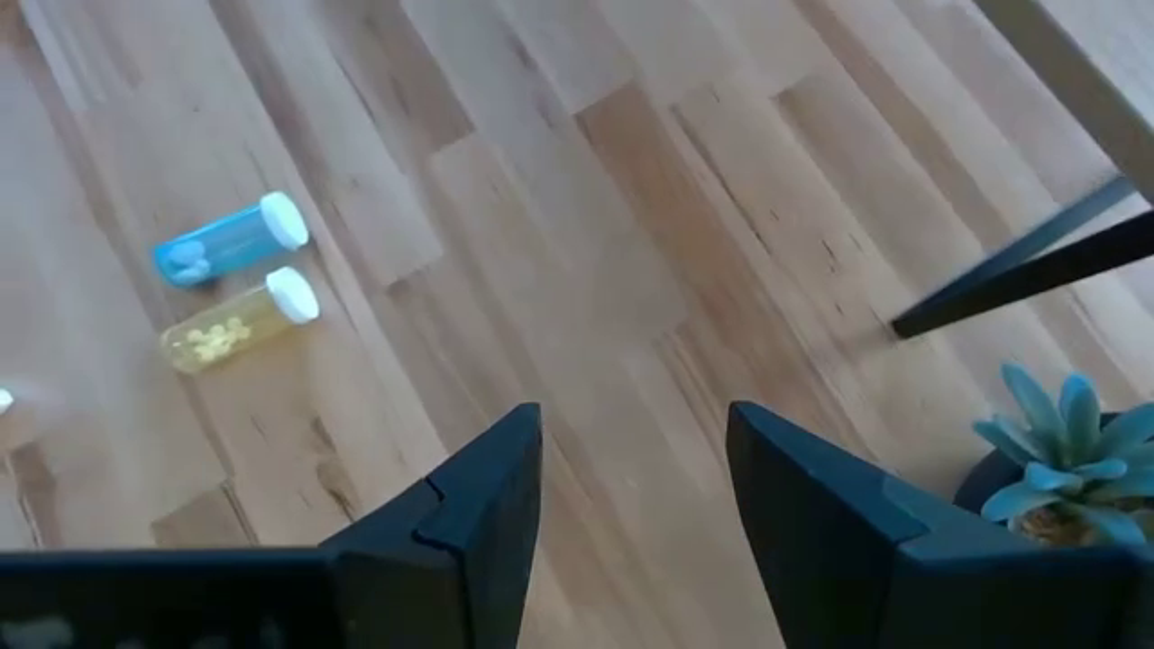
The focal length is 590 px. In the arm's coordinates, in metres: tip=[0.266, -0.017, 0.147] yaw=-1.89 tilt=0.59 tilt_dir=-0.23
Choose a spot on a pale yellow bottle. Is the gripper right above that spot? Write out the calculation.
Pale yellow bottle: at (202, 341)
Spot straight below the gripper: (632, 443)
Gap right in the picture ≈ -0.202 m
Gap up in the picture ≈ 0.045 m
Picture right, in the arm's axes = (cos(yaw), sin(yaw)) = (cos(-1.89), sin(-1.89)) = (-0.314, -0.949)
Picture up, in the arm's axes = (-sin(yaw), cos(yaw)) = (0.949, -0.314)
Move = gap right × picture right + gap up × picture up = -0.202 × (-0.314, -0.949) + 0.045 × (0.949, -0.314) = (0.106, 0.178) m
Target = tip + move = (0.266, -0.017) + (0.106, 0.178) = (0.372, 0.161) m
Distance to move = √(0.106² + 0.178²) = 0.207 m
Lined up (within 0.02 m)? 0.207 ≥ 0.02, so no
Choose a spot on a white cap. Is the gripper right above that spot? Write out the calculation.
White cap: at (285, 285)
Spot straight below the gripper: (632, 443)
Gap right in the picture ≈ -0.154 m
Gap up in the picture ≈ 0.067 m
Picture right, in the arm's axes = (cos(yaw), sin(yaw)) = (cos(-1.89), sin(-1.89)) = (-0.314, -0.949)
Picture up, in the arm's axes = (-sin(yaw), cos(yaw)) = (0.949, -0.314)
Move = gap right × picture right + gap up × picture up = -0.154 × (-0.314, -0.949) + 0.067 × (0.949, -0.314) = (0.112, 0.125) m
Target = tip + move = (0.266, -0.017) + (0.112, 0.125) = (0.378, 0.108) m
Distance to move = √(0.112² + 0.125²) = 0.168 m
Lined up (within 0.02 m)? 0.168 ≥ 0.02, so no
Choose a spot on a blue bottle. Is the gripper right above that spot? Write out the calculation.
Blue bottle: at (258, 233)
Spot straight below the gripper: (632, 443)
Gap right in the picture ≈ -0.171 m
Gap up in the picture ≈ 0.092 m
Picture right, in the arm's axes = (cos(yaw), sin(yaw)) = (cos(-1.89), sin(-1.89)) = (-0.314, -0.949)
Picture up, in the arm's axes = (-sin(yaw), cos(yaw)) = (0.949, -0.314)
Move = gap right × picture right + gap up × picture up = -0.171 × (-0.314, -0.949) + 0.092 × (0.949, -0.314) = (0.141, 0.133) m
Target = tip + move = (0.266, -0.017) + (0.141, 0.133) = (0.407, 0.116) m
Distance to move = √(0.141² + 0.133²) = 0.194 m
Lined up (within 0.02 m)? 0.194 ≥ 0.02, so no
